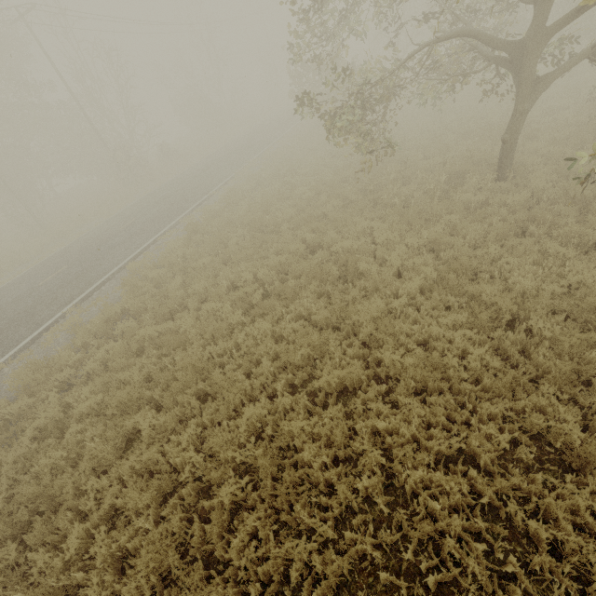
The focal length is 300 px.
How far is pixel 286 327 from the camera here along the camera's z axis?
7.36m

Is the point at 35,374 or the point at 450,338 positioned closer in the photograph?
the point at 450,338

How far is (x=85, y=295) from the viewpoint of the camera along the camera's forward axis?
11.6 meters

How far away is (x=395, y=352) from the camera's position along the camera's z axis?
5824 millimetres

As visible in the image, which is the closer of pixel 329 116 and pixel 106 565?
pixel 106 565

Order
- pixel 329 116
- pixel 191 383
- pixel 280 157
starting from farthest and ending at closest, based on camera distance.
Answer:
pixel 280 157
pixel 329 116
pixel 191 383

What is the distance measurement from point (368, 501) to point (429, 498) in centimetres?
91

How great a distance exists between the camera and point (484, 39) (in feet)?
27.4

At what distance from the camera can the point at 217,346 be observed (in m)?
7.30

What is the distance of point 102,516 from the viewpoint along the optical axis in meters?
5.11

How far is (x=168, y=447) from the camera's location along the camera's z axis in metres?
5.62

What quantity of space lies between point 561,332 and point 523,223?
4.02 meters

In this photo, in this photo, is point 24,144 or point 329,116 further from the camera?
point 24,144

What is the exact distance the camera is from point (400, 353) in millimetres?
5730

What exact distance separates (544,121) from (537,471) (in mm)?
15550

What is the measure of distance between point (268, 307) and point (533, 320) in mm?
5717

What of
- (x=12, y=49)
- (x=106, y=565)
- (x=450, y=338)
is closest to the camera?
(x=106, y=565)

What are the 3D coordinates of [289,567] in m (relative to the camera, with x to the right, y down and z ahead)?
(-0.12, 3.69, 4.08)

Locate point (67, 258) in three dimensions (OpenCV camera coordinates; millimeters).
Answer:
(-11777, -2022, 15227)

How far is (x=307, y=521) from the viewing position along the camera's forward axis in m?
4.07

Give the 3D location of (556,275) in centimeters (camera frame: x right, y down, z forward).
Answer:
(563, -50, 649)
